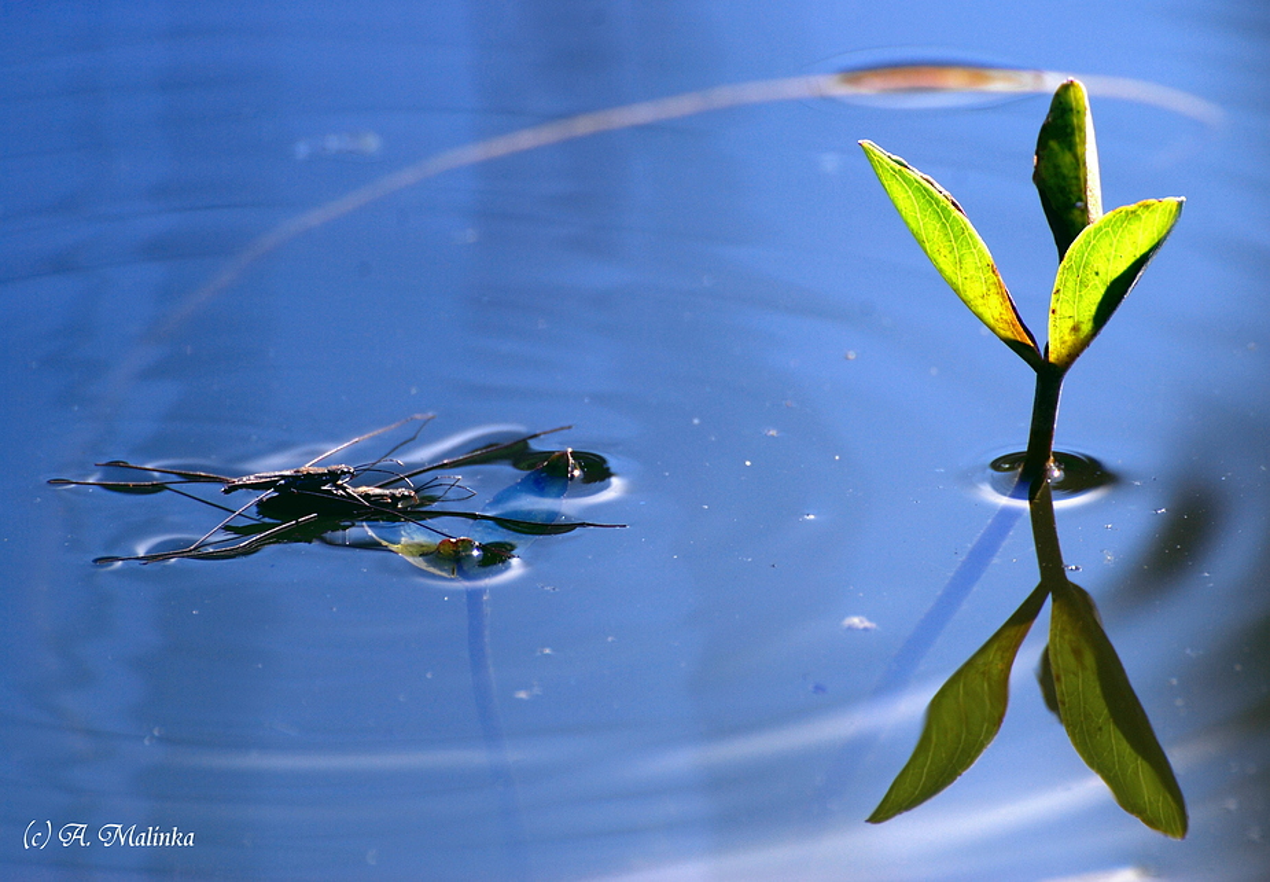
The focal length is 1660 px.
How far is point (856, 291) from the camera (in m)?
0.15
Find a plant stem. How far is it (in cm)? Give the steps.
Location: (1042, 427)
Endpoints: (1031, 498), (1052, 364)
Size in the image = √((1052 − 1031)² + (498 − 364)²) = 136 px
Physical size ≈ 1.0 cm
Depth = focal length × physical size / size in the image = 1660 × 1.0 / 136 = 12.2 cm
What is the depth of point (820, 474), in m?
0.13
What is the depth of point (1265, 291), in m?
0.15
